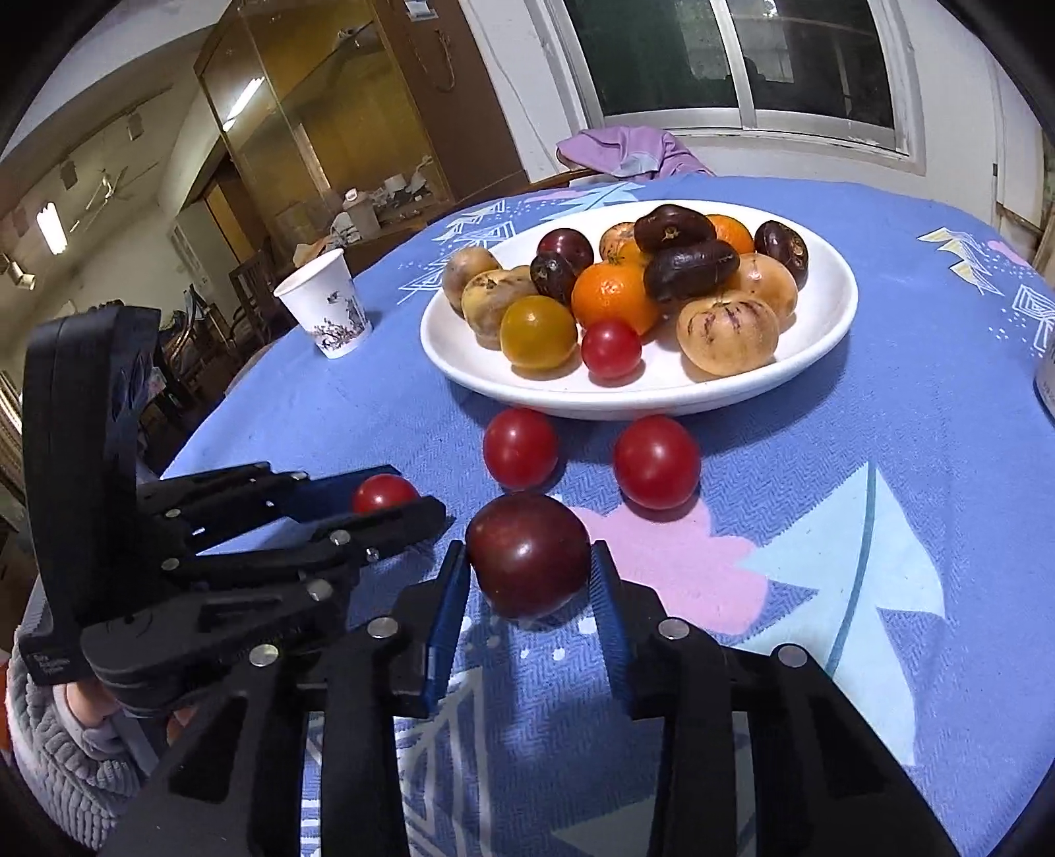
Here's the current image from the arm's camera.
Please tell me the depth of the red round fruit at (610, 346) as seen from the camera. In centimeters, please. ~17.0 cm.
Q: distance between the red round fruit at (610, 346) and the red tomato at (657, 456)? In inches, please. ~2.5 in.
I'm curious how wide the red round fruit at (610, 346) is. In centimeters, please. ~2.7 cm.
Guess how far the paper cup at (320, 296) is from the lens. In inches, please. ~11.3 in.
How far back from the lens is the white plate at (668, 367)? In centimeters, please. ~17.8 cm.
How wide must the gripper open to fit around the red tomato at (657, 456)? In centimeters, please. ~3.2 cm.
